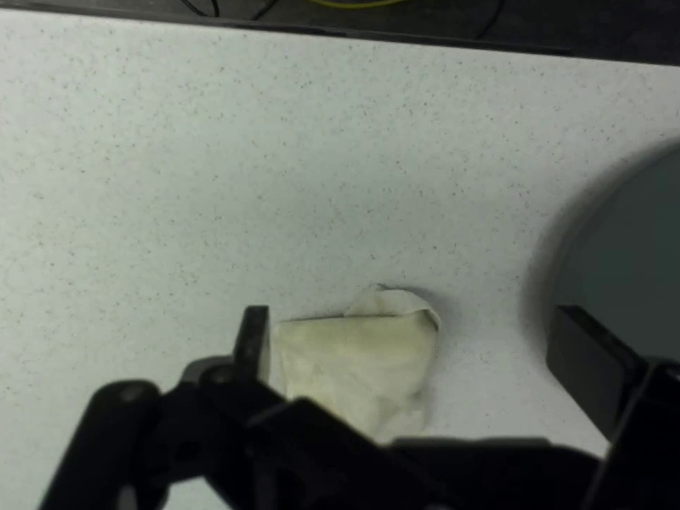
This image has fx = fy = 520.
Work out whether the point at (x=99, y=140) or the point at (x=392, y=428) is the more distant one.

The point at (x=392, y=428)

Quick check: how far is the point at (x=320, y=43) from the point at (x=37, y=74), in centimetres?

18.5 centimetres

How far is the point at (x=378, y=246) from where the picture was taken, in centimetres?

40.5 centimetres

Camera-to-point at (x=654, y=316) range, in centimetres?

45.2 centimetres

In this image, is the point at (x=37, y=74) over 40 centimetres away from the camera?

Nope

Could you check if the point at (x=320, y=43) is closer to the camera than 60 centimetres?

Yep

Work out how far the point at (x=347, y=60) is from the camera's viewpoint. (in centimetres)

35.0 centimetres

